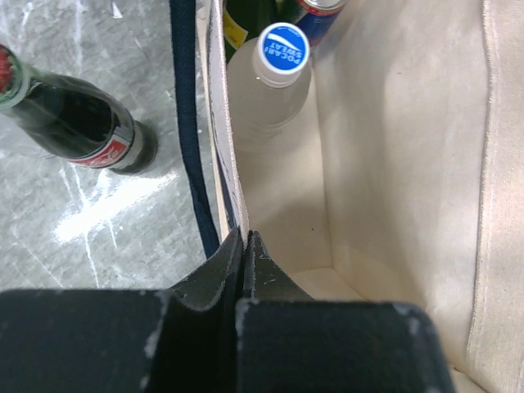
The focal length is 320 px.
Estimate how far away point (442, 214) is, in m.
0.21
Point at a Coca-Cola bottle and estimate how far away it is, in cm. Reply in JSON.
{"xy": [75, 120], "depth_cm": 18.8}
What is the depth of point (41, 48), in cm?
35.1
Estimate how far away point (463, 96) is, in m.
0.19
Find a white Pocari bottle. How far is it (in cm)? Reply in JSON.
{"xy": [270, 70], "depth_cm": 17.6}
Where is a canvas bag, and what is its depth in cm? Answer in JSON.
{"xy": [382, 196], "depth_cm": 27.1}
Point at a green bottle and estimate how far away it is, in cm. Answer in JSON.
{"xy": [246, 16], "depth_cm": 25.5}
